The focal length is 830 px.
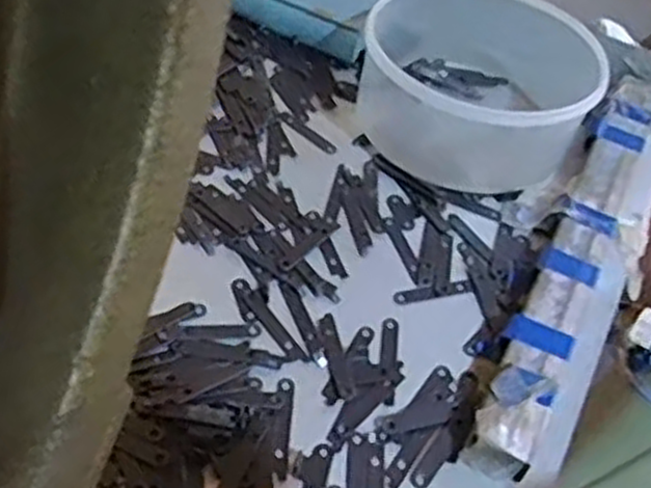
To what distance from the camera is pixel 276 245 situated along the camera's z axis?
1.550ft

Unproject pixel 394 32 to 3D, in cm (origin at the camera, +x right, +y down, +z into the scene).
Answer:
(5.3, -16.4, 64.6)

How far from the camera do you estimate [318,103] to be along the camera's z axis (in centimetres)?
57.3

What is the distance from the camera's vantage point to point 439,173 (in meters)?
0.535

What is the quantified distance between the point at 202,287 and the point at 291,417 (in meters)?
0.090

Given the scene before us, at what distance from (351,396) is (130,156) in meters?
0.313

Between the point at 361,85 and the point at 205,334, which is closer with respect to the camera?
the point at 205,334

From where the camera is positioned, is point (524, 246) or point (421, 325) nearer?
point (421, 325)

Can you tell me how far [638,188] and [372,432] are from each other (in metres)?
0.259

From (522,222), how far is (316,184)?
0.421 feet

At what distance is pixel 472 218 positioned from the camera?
0.515 metres

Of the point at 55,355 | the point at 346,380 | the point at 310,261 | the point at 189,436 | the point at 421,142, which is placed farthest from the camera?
the point at 421,142

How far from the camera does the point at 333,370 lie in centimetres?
42.6

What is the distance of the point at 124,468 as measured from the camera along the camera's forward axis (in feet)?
1.220

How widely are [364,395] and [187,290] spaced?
11.0cm

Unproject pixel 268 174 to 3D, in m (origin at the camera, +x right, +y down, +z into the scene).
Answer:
(-0.036, -0.043, 0.515)

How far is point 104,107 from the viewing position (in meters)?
0.119

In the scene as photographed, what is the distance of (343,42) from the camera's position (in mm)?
594

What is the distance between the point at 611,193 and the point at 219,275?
244 mm

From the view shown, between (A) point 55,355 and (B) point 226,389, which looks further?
(B) point 226,389

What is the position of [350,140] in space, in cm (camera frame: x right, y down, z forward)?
(1.6, -6.8, 54.8)

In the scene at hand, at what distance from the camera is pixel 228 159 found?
1.704ft

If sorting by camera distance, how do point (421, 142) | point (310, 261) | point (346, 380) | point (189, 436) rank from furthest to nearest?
1. point (421, 142)
2. point (310, 261)
3. point (346, 380)
4. point (189, 436)
